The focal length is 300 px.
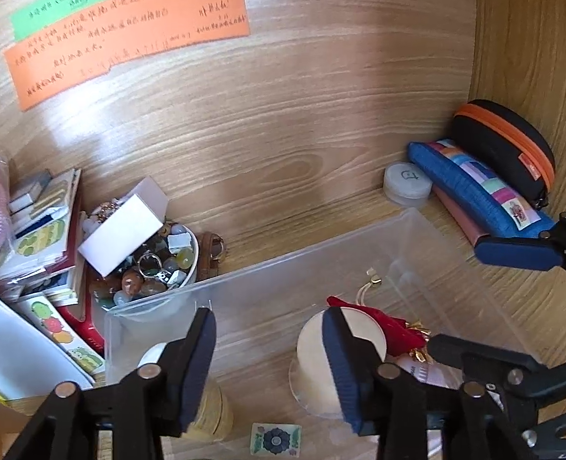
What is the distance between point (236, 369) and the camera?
219 mm

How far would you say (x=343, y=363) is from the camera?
84mm

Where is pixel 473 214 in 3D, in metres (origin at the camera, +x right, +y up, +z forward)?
(0.211, 0.019, 0.277)

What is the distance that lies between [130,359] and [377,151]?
1.129ft

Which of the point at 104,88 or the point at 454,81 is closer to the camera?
the point at 104,88

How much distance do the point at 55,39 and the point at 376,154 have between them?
1.195ft

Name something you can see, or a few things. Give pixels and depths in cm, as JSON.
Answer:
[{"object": "wooden back panel", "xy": [318, 89], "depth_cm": 27.0}]

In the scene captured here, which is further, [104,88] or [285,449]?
[104,88]

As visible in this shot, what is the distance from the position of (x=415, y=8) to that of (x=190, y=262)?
14.20 inches

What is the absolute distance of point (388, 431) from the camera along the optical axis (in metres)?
0.05

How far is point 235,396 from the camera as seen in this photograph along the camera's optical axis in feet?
0.66

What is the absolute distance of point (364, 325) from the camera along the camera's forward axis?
0.17 meters

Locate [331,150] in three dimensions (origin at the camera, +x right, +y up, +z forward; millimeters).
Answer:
(56, 90, 322)

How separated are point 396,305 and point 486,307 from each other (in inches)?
3.92

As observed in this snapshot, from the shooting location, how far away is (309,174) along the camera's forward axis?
1.081ft

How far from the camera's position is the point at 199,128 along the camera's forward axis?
250 millimetres

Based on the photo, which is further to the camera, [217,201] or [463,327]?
[217,201]

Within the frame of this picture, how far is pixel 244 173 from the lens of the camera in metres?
0.30
